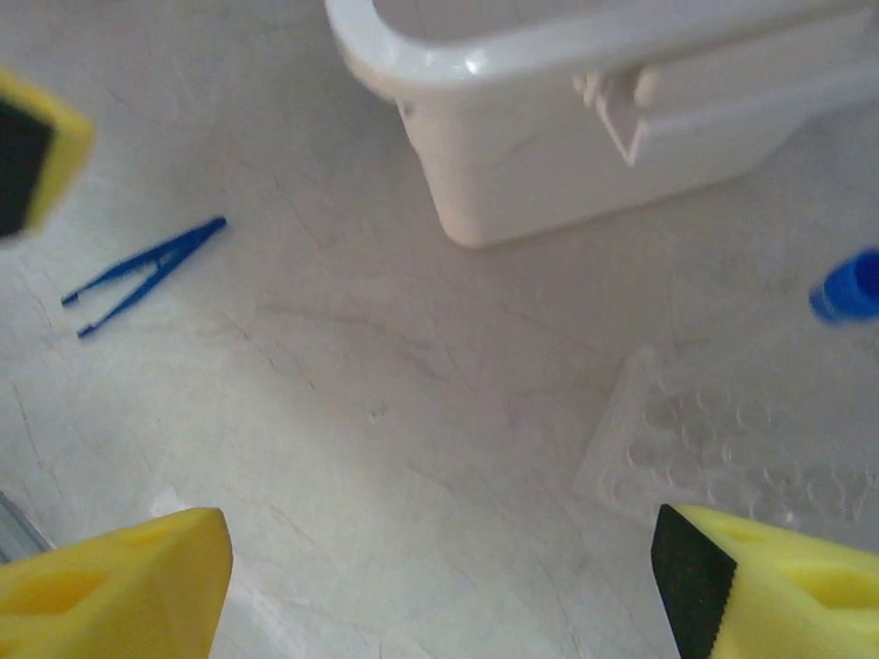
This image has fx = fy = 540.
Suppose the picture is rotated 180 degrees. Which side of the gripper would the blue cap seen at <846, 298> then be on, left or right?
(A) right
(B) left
B
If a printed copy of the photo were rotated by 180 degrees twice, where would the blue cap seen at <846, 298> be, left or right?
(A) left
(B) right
B
